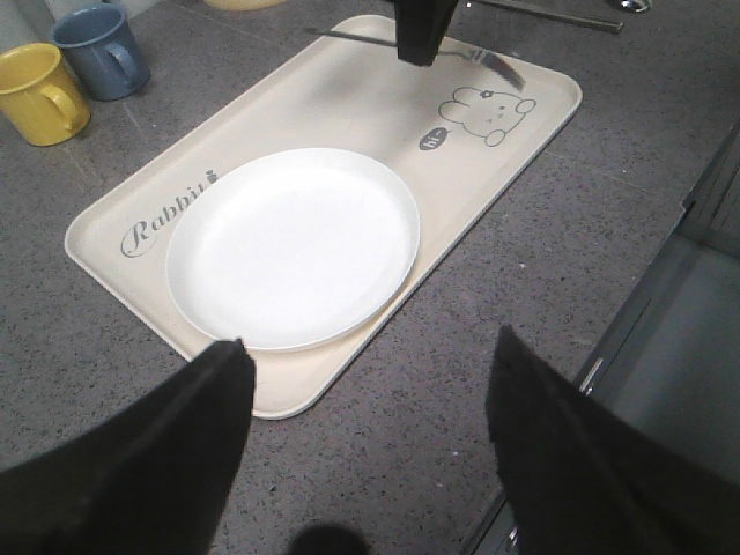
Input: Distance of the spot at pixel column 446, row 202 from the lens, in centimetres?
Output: 43.0 cm.
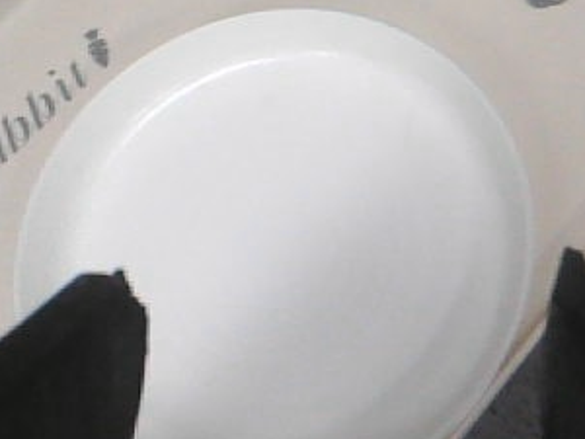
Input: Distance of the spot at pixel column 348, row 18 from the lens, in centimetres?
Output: 35.9 cm.
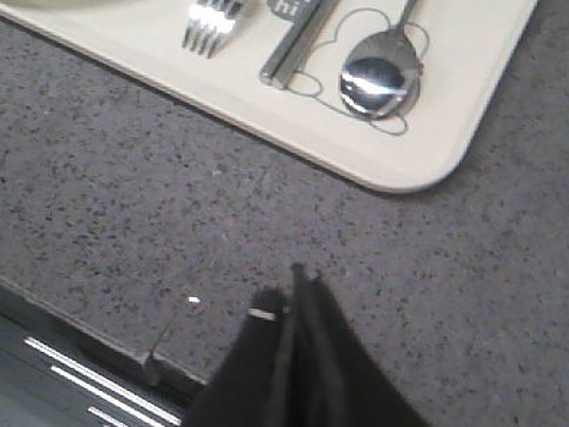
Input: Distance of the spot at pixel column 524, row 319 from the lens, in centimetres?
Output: 30.4 cm.
